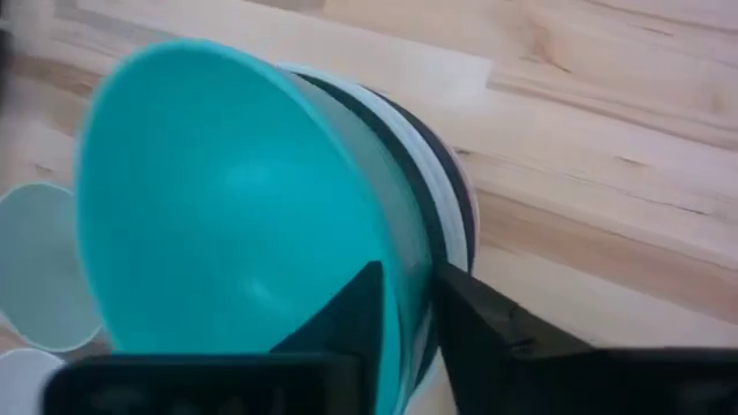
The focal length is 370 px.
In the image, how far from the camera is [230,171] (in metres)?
0.162

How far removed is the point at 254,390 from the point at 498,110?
0.289m

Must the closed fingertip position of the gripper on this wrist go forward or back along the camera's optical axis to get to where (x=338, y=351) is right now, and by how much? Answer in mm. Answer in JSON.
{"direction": "back", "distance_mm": 50}

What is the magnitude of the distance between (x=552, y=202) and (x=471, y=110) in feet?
0.308

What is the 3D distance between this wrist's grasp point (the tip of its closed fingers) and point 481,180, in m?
0.205

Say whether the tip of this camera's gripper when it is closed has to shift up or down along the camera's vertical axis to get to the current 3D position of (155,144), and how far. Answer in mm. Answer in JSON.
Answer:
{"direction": "up", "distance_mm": 44}

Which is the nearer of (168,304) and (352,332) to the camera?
(352,332)

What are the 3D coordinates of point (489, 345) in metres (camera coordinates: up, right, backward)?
(-0.025, 0.022, -0.069)

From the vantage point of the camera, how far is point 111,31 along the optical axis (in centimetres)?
37.6

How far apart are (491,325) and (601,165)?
25.6 centimetres

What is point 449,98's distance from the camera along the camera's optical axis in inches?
11.64

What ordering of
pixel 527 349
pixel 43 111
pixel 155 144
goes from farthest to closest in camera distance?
pixel 43 111, pixel 155 144, pixel 527 349

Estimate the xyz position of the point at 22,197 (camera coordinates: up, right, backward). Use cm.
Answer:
(1.1, -31.6, -33.7)

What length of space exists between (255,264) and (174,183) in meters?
0.049

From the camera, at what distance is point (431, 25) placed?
29.4 cm

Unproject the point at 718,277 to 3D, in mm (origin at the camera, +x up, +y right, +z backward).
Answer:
(-47, 243, -259)

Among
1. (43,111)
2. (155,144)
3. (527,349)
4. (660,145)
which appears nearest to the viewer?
(527,349)

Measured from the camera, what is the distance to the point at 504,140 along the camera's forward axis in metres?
0.288

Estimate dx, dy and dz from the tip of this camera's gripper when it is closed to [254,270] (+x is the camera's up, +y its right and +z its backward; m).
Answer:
(-0.009, -0.064, -0.063)

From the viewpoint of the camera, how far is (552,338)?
62mm

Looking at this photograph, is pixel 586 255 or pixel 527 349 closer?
pixel 527 349

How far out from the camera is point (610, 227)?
0.897ft

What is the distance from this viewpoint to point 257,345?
166mm

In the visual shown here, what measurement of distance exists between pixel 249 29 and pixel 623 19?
0.297 m

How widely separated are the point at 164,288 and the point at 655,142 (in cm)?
31.8

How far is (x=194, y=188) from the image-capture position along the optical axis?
0.162 metres

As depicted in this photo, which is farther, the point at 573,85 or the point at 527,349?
the point at 573,85
